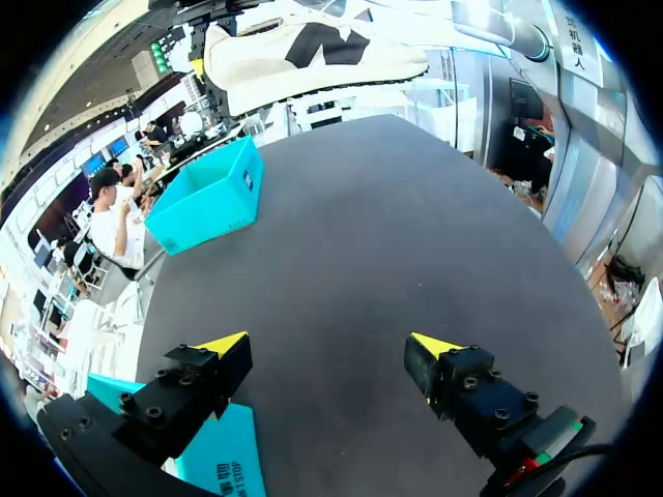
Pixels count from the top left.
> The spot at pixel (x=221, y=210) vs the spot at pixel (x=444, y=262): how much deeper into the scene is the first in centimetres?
Something like 14.1 centimeters.
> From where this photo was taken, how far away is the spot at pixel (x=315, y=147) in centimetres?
Close to 76.3 centimeters.
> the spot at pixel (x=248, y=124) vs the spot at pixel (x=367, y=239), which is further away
The spot at pixel (x=248, y=124), it's more distant.
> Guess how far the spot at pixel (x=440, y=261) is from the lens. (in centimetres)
It's 33.0 centimeters away.
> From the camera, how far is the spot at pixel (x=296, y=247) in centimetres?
It's about 42.6 centimeters away.
